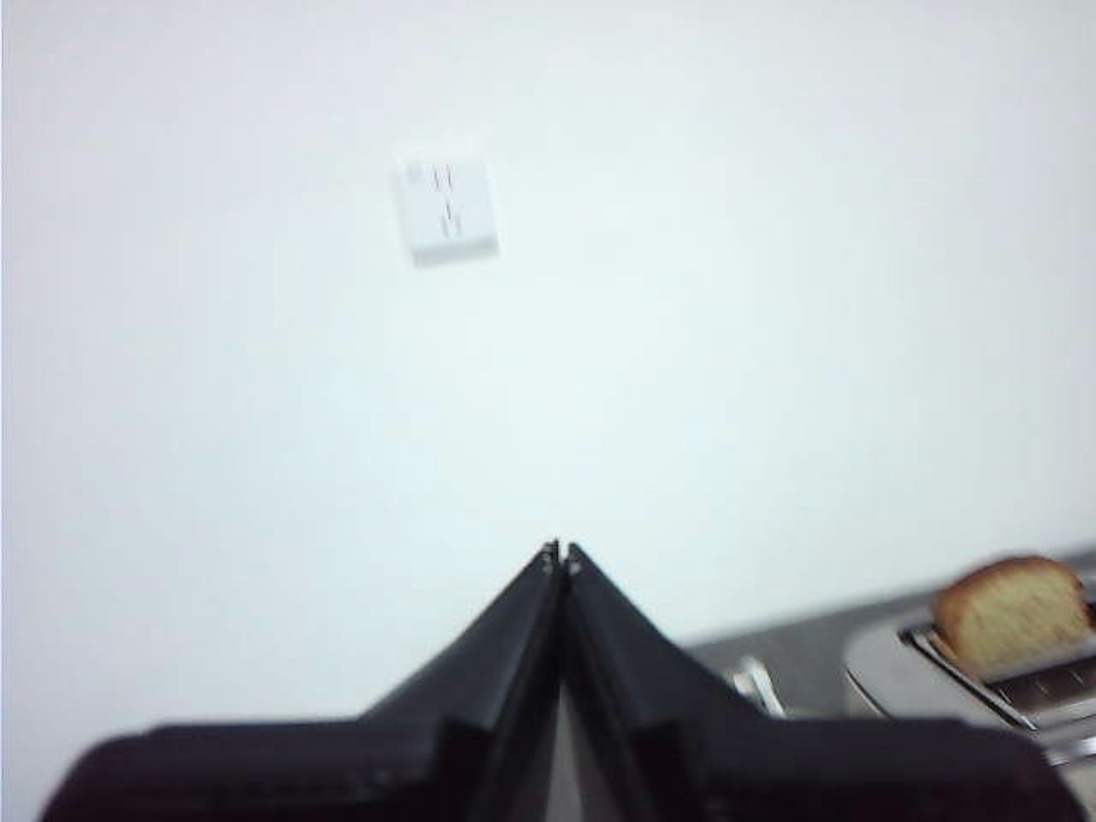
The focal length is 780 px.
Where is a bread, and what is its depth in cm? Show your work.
Position in the image: (1018, 608)
Edges: (992, 563), (1028, 658)
Size in pixels = sqrt((1028 - 992)**2 + (658 - 563)**2) = 102 px
Physical size ~ 6.1 cm
Depth = focal length * physical size / size in pixels = 780 * 6.1 / 102 = 46.6 cm
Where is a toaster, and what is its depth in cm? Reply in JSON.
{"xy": [899, 672], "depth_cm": 48.4}
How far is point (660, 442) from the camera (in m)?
0.863
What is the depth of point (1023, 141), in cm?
88.1
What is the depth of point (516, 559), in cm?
85.6
